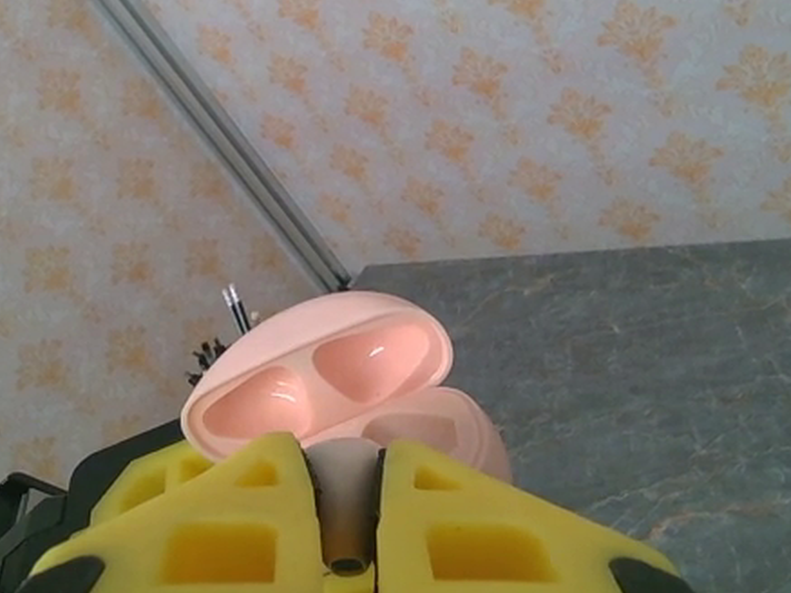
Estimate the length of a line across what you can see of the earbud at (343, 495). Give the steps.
Real size ≈ 1.6 cm
Edges: (343, 438), (343, 572)
Size in the image = 572 - 438 = 134 px
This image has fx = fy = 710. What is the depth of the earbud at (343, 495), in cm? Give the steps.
Distance from the camera = focal length * real size / size in the image = 710 * 1.6 / 134 = 8.5 cm
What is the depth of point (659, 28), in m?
0.529
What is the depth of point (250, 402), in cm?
12.1
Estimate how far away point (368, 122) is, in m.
0.756
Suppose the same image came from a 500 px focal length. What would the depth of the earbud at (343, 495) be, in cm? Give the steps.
Distance from the camera = focal length * real size / size in the image = 500 * 1.6 / 134 = 6.0 cm
